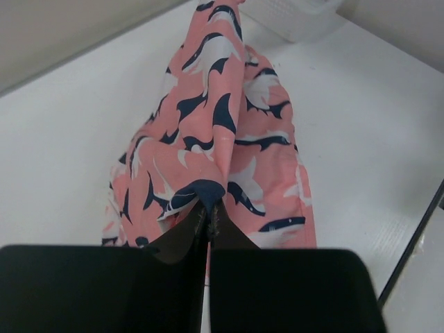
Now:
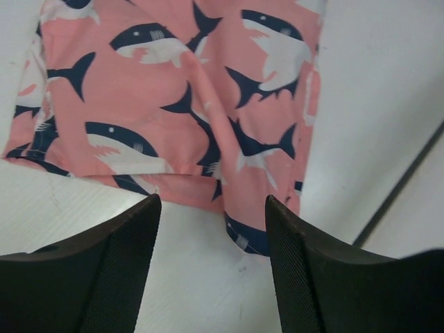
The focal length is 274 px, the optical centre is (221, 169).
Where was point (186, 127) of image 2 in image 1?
hidden
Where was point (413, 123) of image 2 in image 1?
[402, 207]
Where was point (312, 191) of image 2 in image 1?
hidden
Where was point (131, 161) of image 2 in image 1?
hidden
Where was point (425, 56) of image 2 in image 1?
[400, 154]
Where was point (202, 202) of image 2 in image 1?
hidden
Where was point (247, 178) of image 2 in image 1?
hidden
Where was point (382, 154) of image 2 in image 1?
[380, 235]
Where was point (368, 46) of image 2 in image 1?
[351, 152]
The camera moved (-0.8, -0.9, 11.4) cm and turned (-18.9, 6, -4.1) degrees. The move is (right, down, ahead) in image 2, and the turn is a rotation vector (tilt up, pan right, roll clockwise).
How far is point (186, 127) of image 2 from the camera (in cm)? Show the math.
Same point in image 1: hidden, so can't triangulate
Depth ≈ 28.8 cm
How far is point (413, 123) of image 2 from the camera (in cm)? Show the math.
Same point in image 1: (402, 207)
Lens distortion: small
With the camera's turn undone = (402, 207) rotated by (18.9, -6, 4.1) degrees = (364, 127)
Parallax in x = 364 − 413 = -49 px
Pixels from centre = 364 − 221 = 143 px
Depth = (focal length × move right − pixels from centre × move ahead) / parallax = (274 × (-0.8) − 143 × 11.4) / (-49) = (-219.2 − 1630.2) / (-49) = -1849.4 / (-49) = 37.7 cm
